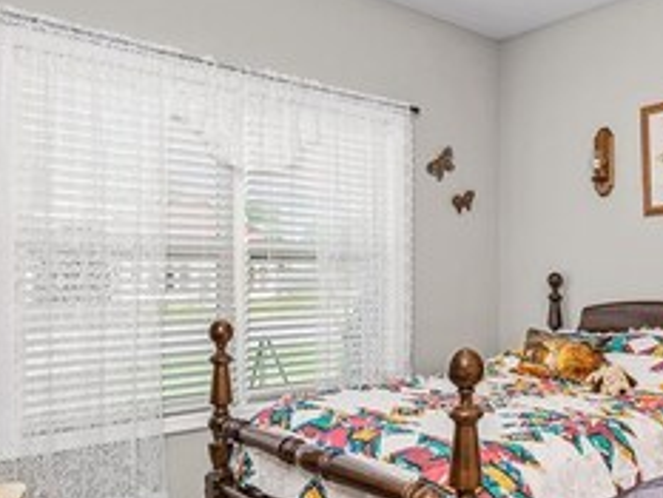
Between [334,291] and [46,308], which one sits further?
[334,291]

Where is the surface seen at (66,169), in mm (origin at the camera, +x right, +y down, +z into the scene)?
(-1024, -318, 3233)

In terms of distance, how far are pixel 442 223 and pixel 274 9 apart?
5.03ft

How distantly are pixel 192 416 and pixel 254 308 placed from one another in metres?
0.59

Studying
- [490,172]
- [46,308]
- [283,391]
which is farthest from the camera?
[490,172]

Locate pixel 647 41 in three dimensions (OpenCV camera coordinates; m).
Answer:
(1.79, -1.17, 3.76)

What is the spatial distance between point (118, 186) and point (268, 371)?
1133 millimetres

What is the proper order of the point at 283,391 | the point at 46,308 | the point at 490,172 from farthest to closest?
the point at 490,172 → the point at 283,391 → the point at 46,308

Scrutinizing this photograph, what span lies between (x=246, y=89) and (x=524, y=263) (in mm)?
2023

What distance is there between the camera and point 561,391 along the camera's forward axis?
2.95m

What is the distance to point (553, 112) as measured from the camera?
432 centimetres

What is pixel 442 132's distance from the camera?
14.4ft

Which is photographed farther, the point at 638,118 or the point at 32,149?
the point at 638,118

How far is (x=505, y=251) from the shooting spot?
4.61m

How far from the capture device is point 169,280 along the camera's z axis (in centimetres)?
346

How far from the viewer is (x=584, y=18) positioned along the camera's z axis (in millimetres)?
4149

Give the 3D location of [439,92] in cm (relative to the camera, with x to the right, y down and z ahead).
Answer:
(71, -96, 441)

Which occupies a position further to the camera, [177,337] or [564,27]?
[564,27]

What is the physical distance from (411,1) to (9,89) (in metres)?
2.18

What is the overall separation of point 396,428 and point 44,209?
5.71 ft

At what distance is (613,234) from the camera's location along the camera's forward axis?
3.91 meters

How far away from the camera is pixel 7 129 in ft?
10.2

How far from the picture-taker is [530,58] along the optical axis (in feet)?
14.8
